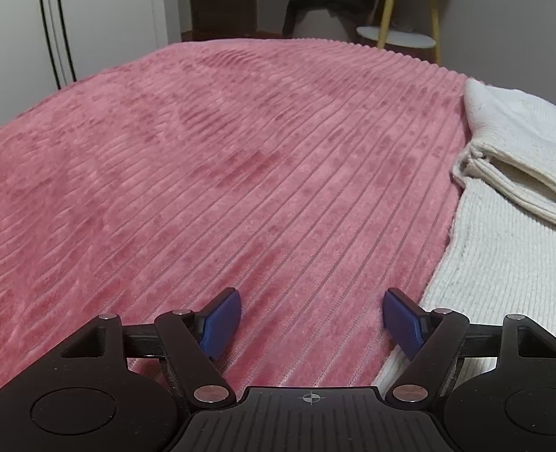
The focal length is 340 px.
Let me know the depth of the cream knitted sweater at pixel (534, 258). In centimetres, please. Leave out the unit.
14.4
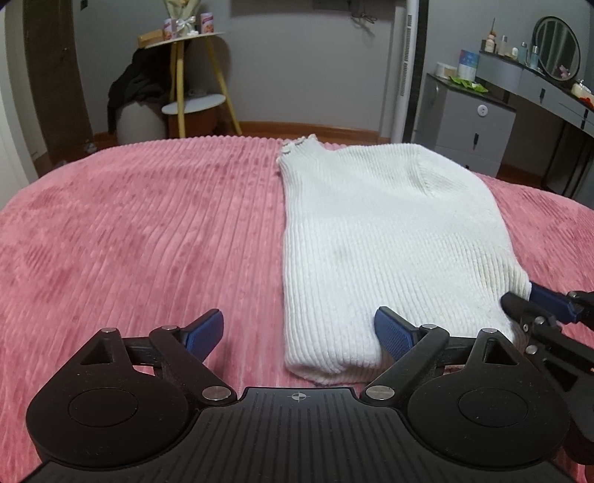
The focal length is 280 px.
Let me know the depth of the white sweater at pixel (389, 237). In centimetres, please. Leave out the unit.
18.6
